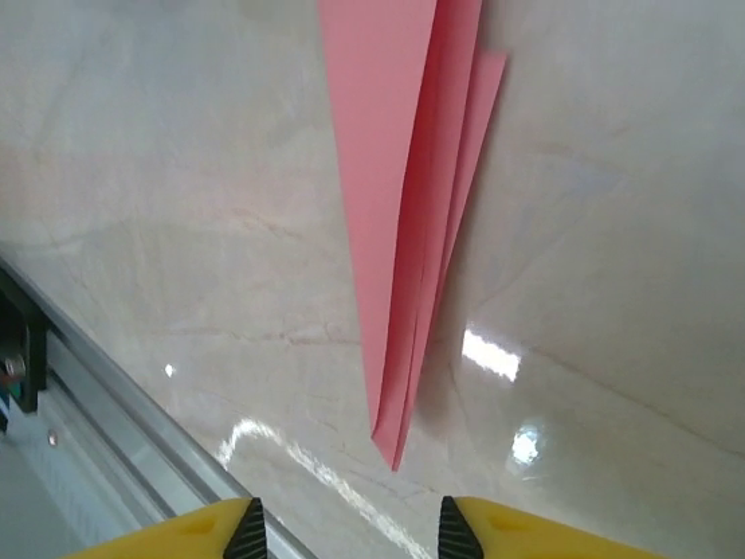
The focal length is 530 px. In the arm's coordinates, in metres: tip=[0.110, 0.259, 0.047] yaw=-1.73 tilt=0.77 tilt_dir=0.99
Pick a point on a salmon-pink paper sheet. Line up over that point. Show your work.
Salmon-pink paper sheet: at (412, 88)
Where the gripper would land: (468, 451)
Error right in the image: about -0.015 m
Error up in the image: about 0.083 m
Image right, in the arm's axes = (cos(yaw), sin(yaw)) = (cos(-1.73), sin(-1.73)) = (-0.159, -0.987)
Image up, in the arm's axes = (-sin(yaw), cos(yaw)) = (0.987, -0.159)
Move = error right * image right + error up * image up = -0.015 * (-0.159, -0.987) + 0.083 * (0.987, -0.159) = (0.084, 0.002) m
New position = tip + move = (0.110, 0.259) + (0.084, 0.002) = (0.194, 0.261) m
Distance to move = sqrt(0.084^2 + 0.002^2) = 0.084 m
Lined up to begin with (within 0.02 m)? 0.084 >= 0.02, so no
